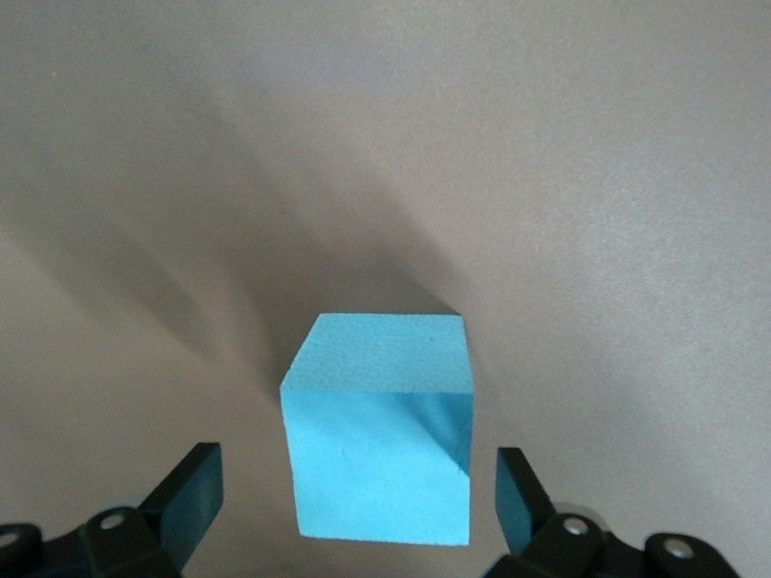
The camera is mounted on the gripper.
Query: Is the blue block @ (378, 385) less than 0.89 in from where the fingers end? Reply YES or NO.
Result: NO
